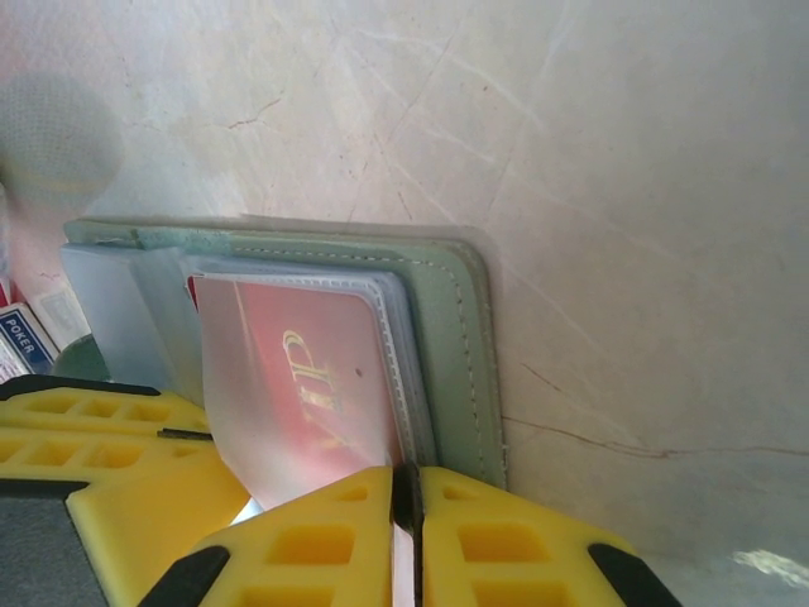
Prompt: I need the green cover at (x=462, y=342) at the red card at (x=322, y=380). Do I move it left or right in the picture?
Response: Left.

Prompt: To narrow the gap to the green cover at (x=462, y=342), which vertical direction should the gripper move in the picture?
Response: Up.

